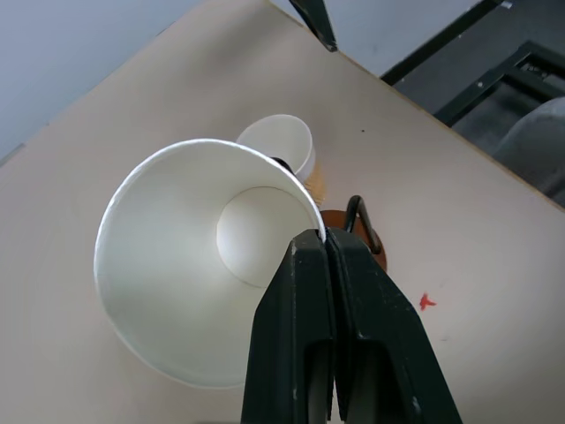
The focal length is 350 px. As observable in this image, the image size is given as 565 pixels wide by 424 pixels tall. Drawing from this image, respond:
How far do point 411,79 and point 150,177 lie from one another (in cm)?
113.6

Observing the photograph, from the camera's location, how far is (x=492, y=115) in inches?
37.45

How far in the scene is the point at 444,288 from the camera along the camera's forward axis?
278 millimetres

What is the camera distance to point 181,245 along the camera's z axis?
0.493 ft

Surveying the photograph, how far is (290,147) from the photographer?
0.27 meters

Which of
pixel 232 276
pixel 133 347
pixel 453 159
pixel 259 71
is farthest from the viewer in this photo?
pixel 259 71

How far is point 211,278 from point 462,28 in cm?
121.6

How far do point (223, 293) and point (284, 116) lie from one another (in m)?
0.17

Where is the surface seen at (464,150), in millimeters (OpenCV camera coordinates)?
(164, -57, 313)

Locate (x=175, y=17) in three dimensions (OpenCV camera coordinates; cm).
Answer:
(-18.7, -33.9, 59.2)

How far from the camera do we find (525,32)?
3.261 feet

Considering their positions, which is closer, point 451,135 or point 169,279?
point 169,279

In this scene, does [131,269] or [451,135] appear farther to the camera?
[451,135]

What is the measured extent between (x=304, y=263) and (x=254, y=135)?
0.749ft

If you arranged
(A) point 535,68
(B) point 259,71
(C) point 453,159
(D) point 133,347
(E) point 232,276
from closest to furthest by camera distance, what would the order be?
(D) point 133,347
(E) point 232,276
(C) point 453,159
(B) point 259,71
(A) point 535,68

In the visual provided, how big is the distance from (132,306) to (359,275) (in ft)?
0.27

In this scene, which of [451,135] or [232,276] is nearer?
[232,276]

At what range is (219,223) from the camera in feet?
0.55

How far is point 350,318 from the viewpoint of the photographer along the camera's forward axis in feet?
0.20

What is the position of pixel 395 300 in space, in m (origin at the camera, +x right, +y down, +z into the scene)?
(0.021, 0.017, 0.066)

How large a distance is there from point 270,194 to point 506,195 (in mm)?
236

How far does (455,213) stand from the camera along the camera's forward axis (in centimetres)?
29.6

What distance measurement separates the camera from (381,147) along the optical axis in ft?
1.11
